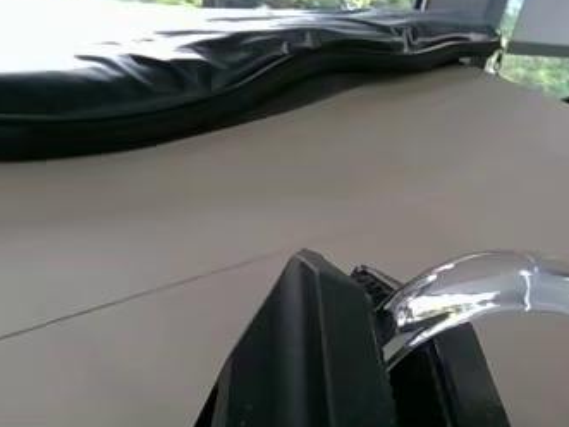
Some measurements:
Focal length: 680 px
Operator: Does the camera see point (284,88) from a shorter distance than point (116,121)? Return a boolean.
Robot: False
Operator: From where this photo was taken, how far away is point (281,57) (mm)? Tell me briefly.
Robot: 466 millimetres.
Operator: is the camera less than 490 millimetres away from point (12,334)
Return a boolean.
Robot: True
